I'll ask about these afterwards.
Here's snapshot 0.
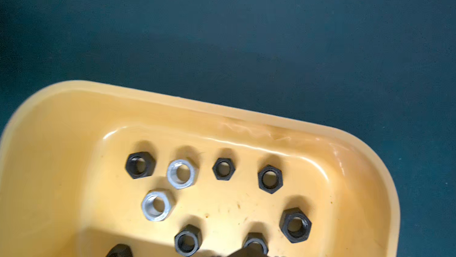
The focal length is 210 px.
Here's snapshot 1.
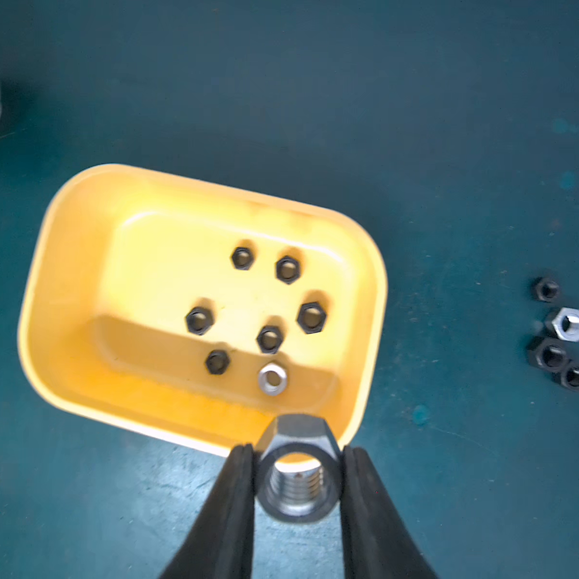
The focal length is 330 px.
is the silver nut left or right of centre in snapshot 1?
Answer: right
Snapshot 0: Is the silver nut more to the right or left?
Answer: left
